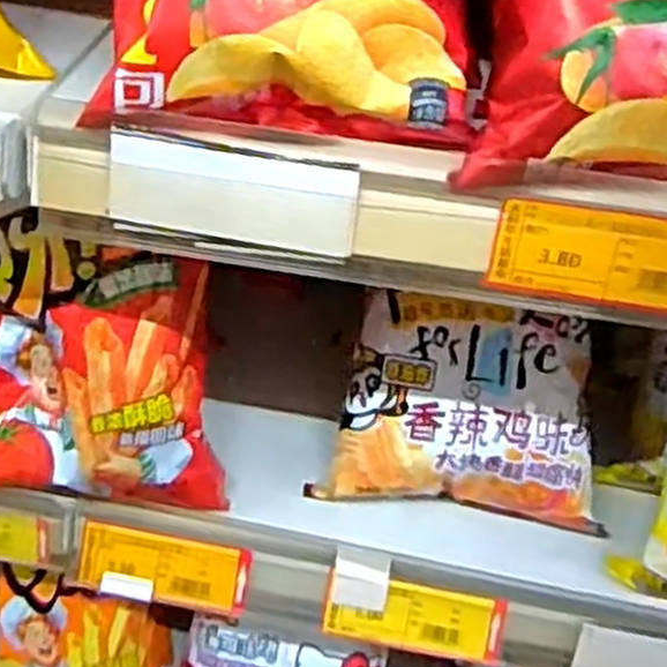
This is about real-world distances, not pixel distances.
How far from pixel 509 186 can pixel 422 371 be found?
0.182 meters

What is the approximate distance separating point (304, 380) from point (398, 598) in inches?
10.88

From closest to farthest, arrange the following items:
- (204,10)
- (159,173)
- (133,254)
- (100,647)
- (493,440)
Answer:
1. (204,10)
2. (159,173)
3. (133,254)
4. (493,440)
5. (100,647)

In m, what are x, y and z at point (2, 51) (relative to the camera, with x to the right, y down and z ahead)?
(-0.146, -0.125, 0.383)

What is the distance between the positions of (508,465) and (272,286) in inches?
12.54

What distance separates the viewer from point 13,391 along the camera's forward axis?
497 mm

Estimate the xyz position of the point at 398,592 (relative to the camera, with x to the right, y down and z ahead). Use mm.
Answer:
(36, 146, 517)

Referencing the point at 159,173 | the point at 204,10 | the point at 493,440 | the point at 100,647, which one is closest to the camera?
the point at 204,10

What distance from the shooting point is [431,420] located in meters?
0.513

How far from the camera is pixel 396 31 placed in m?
0.343

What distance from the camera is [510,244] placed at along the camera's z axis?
1.183 feet

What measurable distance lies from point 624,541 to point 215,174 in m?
0.340

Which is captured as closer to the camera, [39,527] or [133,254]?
[133,254]

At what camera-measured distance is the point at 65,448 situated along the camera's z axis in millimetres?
486

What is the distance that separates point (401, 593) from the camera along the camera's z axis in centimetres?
51.7

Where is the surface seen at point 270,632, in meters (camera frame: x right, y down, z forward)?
(-0.045, 0.212, 0.642)

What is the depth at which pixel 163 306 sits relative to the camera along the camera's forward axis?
1.536 ft

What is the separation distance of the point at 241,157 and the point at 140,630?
41.2 centimetres

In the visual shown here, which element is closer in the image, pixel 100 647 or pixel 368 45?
pixel 368 45

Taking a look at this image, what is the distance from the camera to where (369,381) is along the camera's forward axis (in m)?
0.522

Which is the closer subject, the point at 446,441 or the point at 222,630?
the point at 446,441

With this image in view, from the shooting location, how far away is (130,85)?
34.4 centimetres

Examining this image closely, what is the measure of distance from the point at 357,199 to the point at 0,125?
0.499ft
